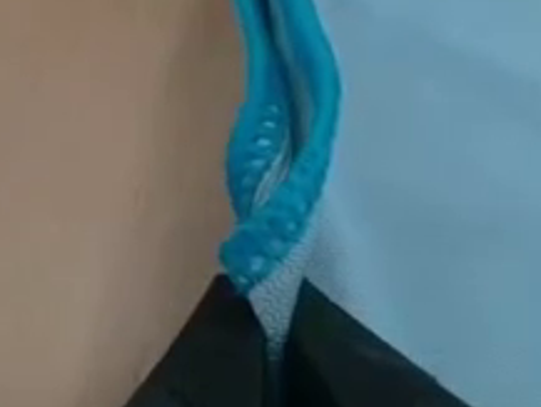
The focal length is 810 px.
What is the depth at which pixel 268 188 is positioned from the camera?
117 mm

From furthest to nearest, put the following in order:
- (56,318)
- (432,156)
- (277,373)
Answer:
(432,156), (56,318), (277,373)

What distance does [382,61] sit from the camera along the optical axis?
0.150 meters

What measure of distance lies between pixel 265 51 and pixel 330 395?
0.074 m

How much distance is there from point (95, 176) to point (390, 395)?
0.072 m

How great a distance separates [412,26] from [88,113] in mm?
63

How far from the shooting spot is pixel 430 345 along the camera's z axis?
133mm

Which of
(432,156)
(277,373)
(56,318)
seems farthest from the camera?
(432,156)

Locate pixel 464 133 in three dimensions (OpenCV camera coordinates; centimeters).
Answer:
(3.4, -1.3, 15.0)

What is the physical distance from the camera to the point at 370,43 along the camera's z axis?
0.150m

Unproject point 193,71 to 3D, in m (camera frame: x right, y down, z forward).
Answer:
(-0.014, -0.023, 0.143)

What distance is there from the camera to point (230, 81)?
14.4cm

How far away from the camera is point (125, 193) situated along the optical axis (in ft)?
0.431

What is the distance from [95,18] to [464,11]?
7.0 centimetres

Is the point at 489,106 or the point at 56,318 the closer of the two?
the point at 56,318

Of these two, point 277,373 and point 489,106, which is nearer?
point 277,373

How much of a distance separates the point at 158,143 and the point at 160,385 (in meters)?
0.069

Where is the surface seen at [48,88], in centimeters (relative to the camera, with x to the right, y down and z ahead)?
(-3.8, -1.9, 13.3)

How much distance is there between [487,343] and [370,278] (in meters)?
0.022

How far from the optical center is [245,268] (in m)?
0.101

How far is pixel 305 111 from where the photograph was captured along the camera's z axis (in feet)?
0.413

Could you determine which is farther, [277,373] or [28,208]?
[28,208]

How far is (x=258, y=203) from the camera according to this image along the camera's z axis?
115mm
